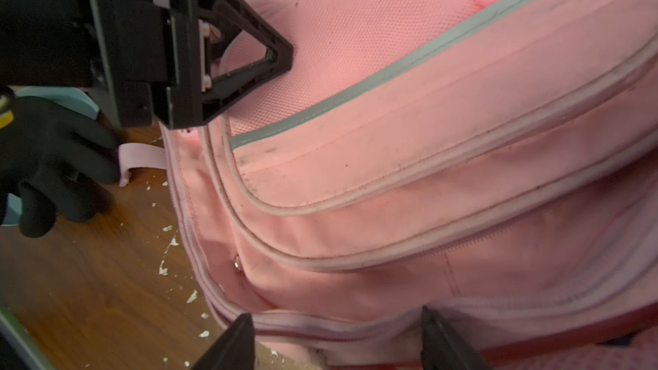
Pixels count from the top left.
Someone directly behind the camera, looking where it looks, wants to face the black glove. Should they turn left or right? Left
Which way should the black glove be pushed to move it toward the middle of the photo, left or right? Right
